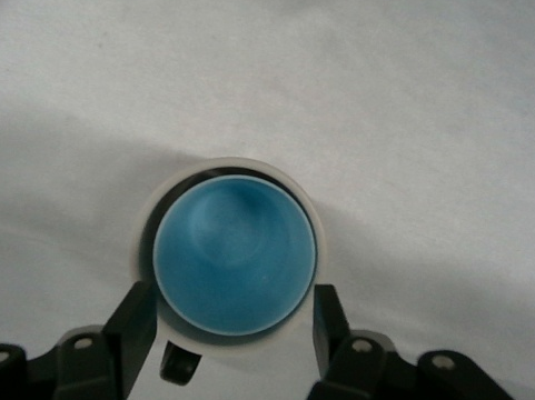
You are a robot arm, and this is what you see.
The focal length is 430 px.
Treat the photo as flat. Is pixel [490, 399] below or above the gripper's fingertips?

Pixel [490, 399] appears below the gripper's fingertips in the photo.

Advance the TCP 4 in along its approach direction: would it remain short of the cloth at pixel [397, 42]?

Yes.

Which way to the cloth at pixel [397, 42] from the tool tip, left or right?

Right, that's it.

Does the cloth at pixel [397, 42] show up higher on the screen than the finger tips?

Yes.

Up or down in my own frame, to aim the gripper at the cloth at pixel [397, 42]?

It's up in the gripper's frame.

